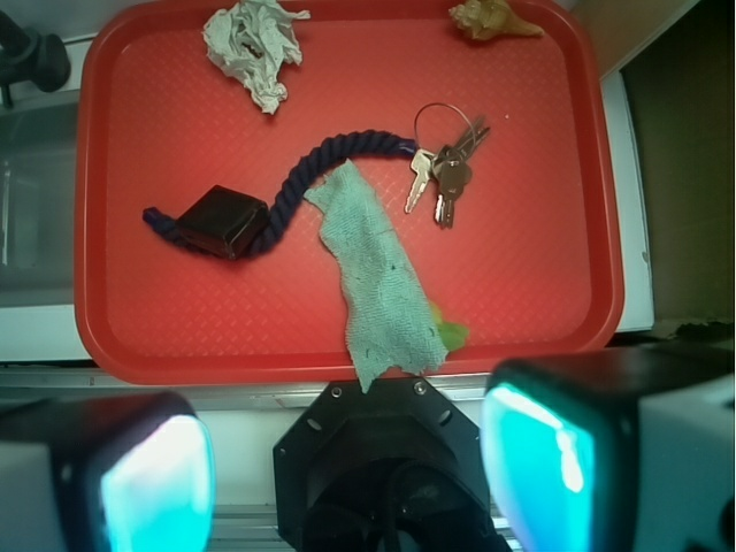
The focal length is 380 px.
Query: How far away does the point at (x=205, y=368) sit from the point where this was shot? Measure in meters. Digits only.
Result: 0.271
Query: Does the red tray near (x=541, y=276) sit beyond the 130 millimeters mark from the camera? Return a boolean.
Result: True
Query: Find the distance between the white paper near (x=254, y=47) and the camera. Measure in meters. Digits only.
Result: 0.286
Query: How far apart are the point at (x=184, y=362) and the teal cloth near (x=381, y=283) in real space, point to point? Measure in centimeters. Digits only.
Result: 15.5
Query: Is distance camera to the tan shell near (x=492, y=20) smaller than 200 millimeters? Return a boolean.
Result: False
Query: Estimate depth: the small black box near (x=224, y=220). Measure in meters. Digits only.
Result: 0.248
